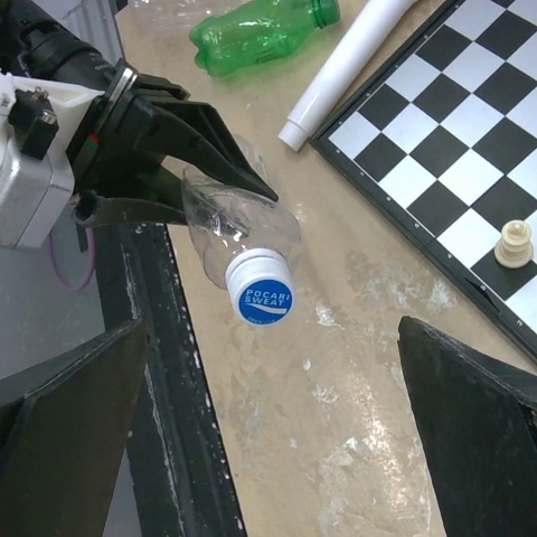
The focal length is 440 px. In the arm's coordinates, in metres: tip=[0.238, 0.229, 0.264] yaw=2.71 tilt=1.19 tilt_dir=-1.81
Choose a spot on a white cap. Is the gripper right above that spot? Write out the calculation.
White cap: at (260, 285)
Where the gripper would land: (400, 369)
Error right in the image ≈ -0.021 m
Error up in the image ≈ 0.023 m
Image right, in the arm's axes = (cos(yaw), sin(yaw)) = (cos(2.71), sin(2.71)) = (-0.908, 0.418)
Image up, in the arm's axes = (-sin(yaw), cos(yaw)) = (-0.418, -0.908)
Move = error right × image right + error up × image up = -0.021 × (-0.908, 0.418) + 0.023 × (-0.418, -0.908) = (0.009, -0.030) m
New position = tip + move = (0.238, 0.229) + (0.009, -0.030) = (0.247, 0.199) m
Distance to move = √(0.009² + (-0.030)²) = 0.031 m
Lined up (within 0.02 m)? 0.031 ≥ 0.02, so no
